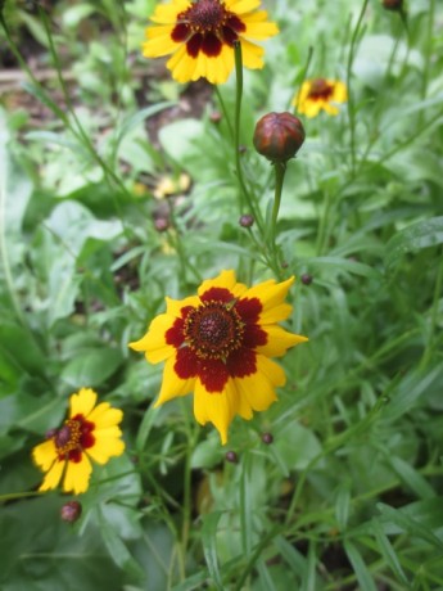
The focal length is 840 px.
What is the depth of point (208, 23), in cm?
17.7
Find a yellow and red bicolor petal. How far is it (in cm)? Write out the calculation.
Pixel: (216, 407)
Endpoints: (198, 379), (226, 441)
Span in pixels = √((226 − 198)² + (441 − 379)²) = 68 px
Physical span ≈ 1.3 cm
Distance from the camera = focal length × physical span ÷ span in pixels = 840 × 1.3 ÷ 68 = 16.1 cm
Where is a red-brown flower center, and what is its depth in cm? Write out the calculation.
Pixel: (213, 330)
Endpoints: (185, 341), (240, 320)
Span in pixels = √((240 − 185)² + (341 − 320)²) = 59 px
Physical span ≈ 1.2 cm
Distance from the camera = focal length × physical span ÷ span in pixels = 840 × 1.2 ÷ 59 = 17.1 cm
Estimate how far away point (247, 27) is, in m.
0.180
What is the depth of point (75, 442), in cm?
18.5
